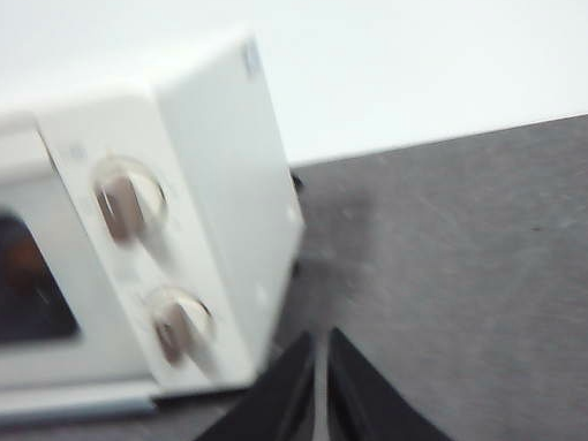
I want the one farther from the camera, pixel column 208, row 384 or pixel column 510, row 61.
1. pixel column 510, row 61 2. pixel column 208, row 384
1. pixel column 510, row 61
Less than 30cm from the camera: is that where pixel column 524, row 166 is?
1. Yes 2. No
2. No
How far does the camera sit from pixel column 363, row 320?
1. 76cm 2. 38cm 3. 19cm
2. 38cm
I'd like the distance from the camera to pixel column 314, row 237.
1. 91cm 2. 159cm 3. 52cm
3. 52cm
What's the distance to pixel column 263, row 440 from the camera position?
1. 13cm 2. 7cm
2. 7cm
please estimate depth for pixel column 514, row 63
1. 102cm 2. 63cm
2. 63cm
